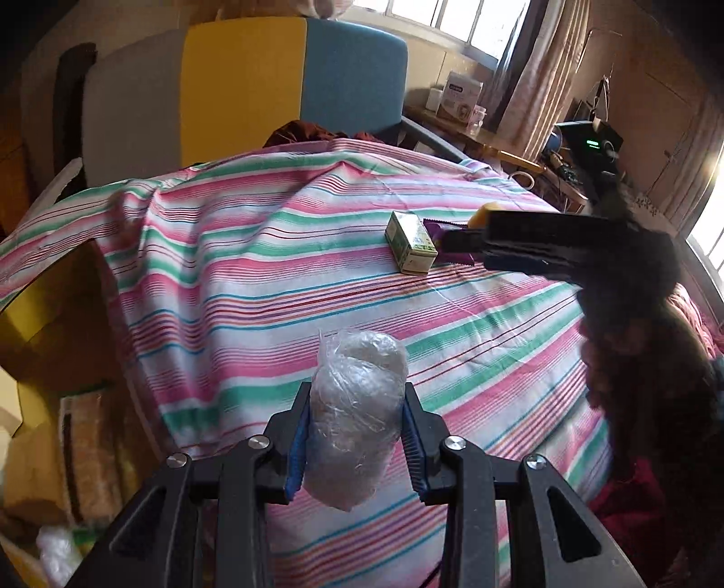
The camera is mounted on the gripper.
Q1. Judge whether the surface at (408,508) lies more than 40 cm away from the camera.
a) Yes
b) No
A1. b) No

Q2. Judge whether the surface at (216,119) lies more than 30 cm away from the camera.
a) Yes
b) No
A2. a) Yes

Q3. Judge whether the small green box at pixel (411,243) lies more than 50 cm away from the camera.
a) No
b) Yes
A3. a) No

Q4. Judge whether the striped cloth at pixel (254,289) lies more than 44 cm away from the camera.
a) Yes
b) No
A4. b) No

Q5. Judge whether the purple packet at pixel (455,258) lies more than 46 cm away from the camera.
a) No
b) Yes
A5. a) No

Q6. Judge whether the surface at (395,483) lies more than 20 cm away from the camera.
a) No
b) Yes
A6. a) No

